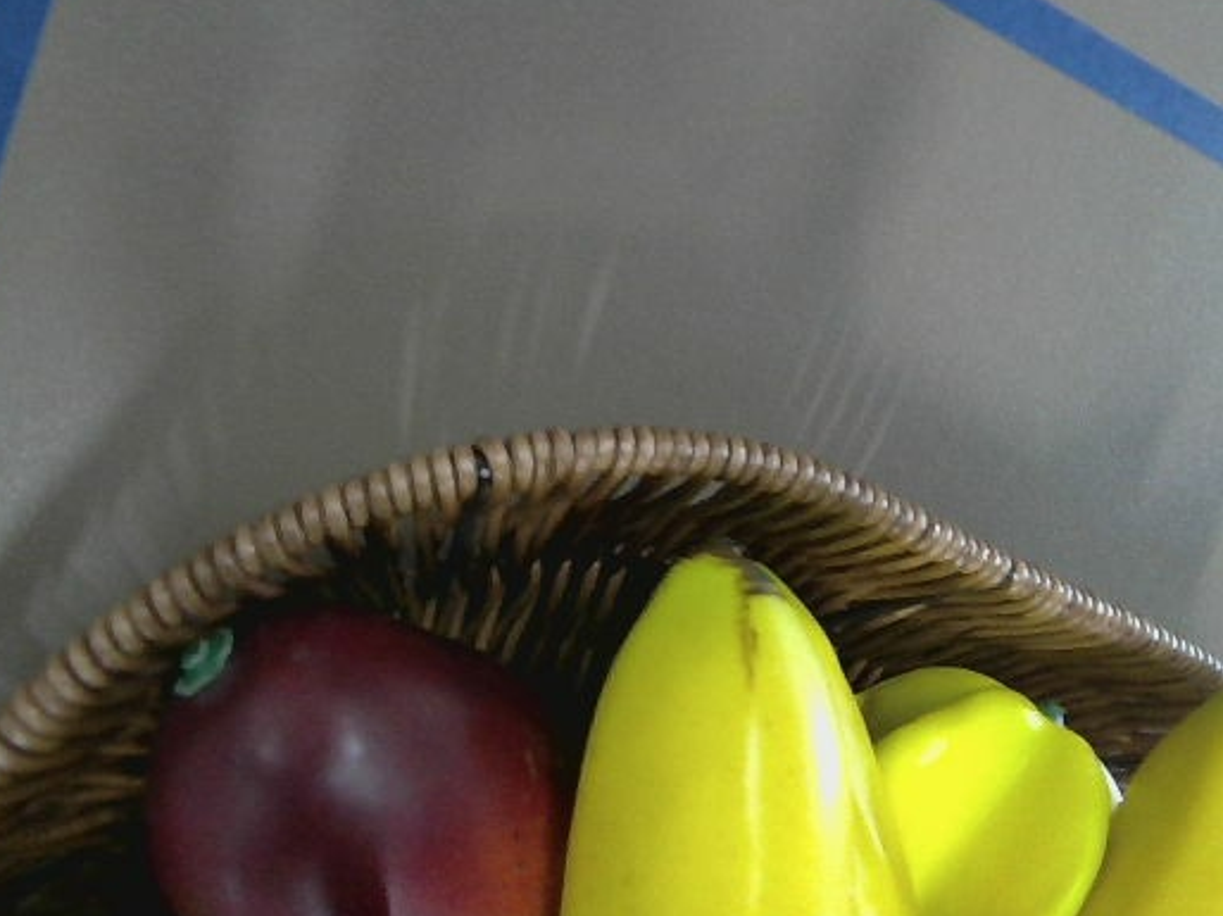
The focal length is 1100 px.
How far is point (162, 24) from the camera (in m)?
0.169
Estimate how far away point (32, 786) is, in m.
0.161
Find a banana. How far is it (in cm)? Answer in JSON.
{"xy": [729, 772], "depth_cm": 14.4}
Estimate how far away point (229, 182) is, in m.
0.179
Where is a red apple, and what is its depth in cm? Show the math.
Location: (350, 791)
Edge pixels: (155, 785), (555, 785)
Apparent span = 555 - 155 = 400 px
Real span: about 5.8 cm
Depth = focal length * real span / apparent span = 1100 * 5.8 / 400 = 15.9 cm
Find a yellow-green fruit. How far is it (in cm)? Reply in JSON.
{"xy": [991, 791], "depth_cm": 20.2}
